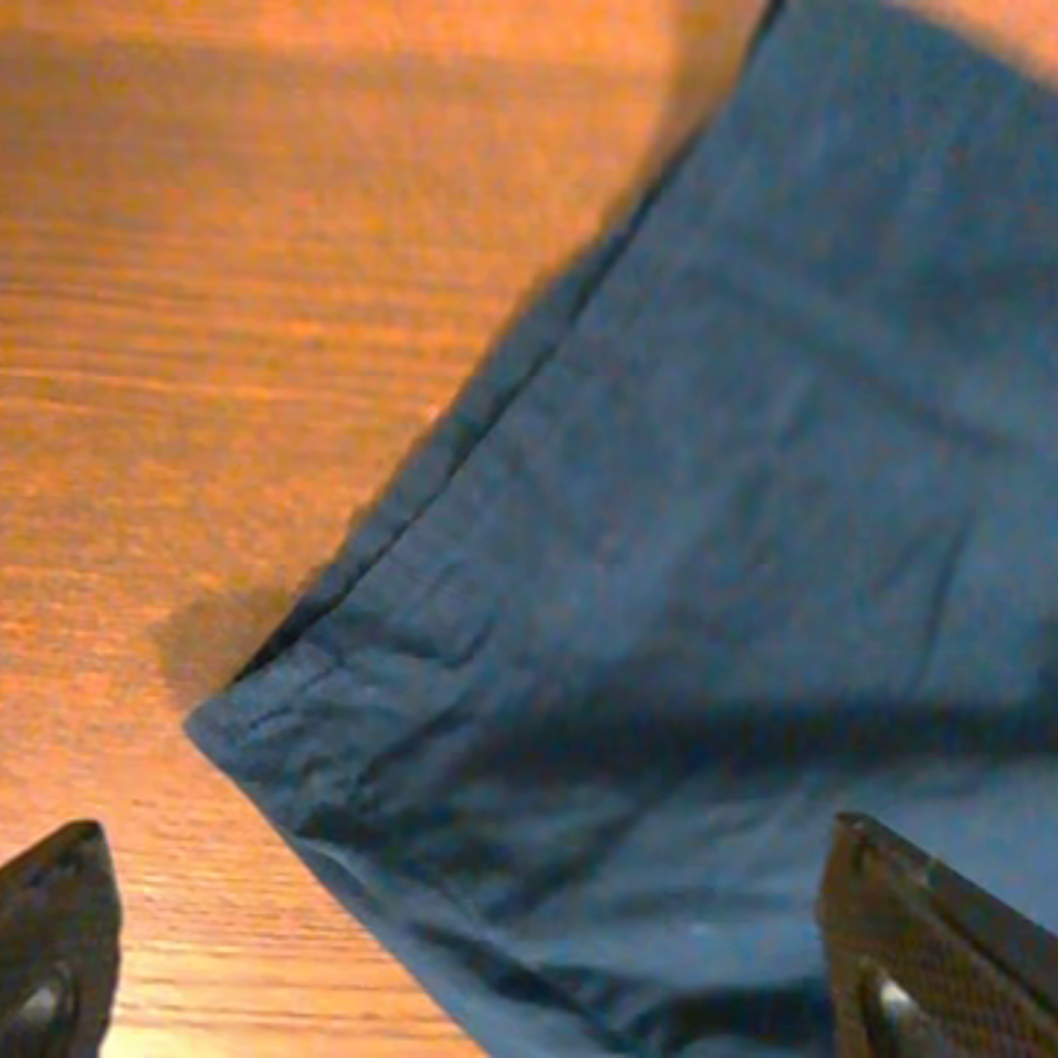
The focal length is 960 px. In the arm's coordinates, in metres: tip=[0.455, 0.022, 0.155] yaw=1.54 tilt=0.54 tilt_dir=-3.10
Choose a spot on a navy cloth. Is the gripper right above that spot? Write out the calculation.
Navy cloth: at (889, 524)
Going straight down, the gripper lands at: (497, 707)
Error right in the picture ≈ 0.105 m
Error up in the picture ≈ 0.049 m
Picture right, in the arm's axes = (cos(yaw), sin(yaw)) = (cos(1.54), sin(1.54)) = (0.031, 1.000)
Picture up, in the arm's axes = (-sin(yaw), cos(yaw)) = (-1.000, 0.031)
Move = error right * picture right + error up * picture up = 0.105 * (0.031, 1.000) + 0.049 * (-1.000, 0.031) = (-0.046, 0.107) m
Target = tip + move = (0.455, 0.022) + (-0.046, 0.107) = (0.409, 0.129) m
Distance to move = sqrt((-0.046)^2 + 0.107^2) = 0.116 m
Lined up (within 0.02 m)? 0.116 >= 0.02, so no
